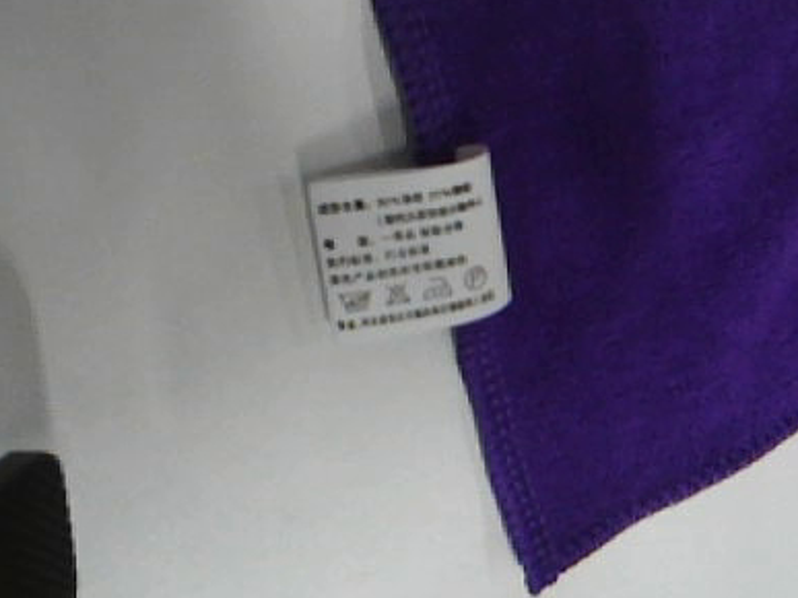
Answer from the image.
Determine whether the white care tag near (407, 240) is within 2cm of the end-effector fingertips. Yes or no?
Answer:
No.
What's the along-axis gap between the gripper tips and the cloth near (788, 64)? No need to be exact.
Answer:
7cm.
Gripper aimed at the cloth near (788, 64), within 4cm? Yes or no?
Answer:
No.
